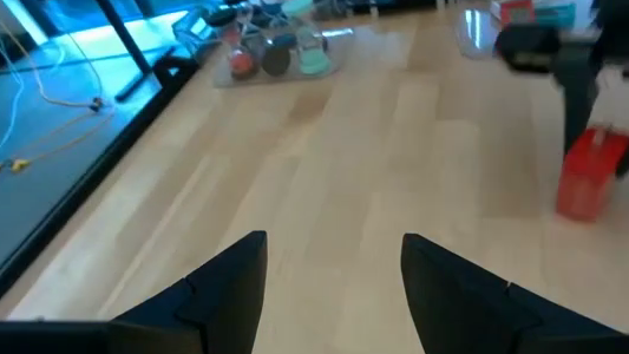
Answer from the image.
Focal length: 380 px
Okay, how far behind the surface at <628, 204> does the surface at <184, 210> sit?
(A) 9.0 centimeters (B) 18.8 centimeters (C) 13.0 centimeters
(C) 13.0 centimeters
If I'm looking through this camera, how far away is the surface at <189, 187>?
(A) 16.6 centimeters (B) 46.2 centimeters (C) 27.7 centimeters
(B) 46.2 centimeters
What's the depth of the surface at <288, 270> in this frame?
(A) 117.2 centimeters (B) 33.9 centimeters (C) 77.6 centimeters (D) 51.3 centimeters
(B) 33.9 centimeters
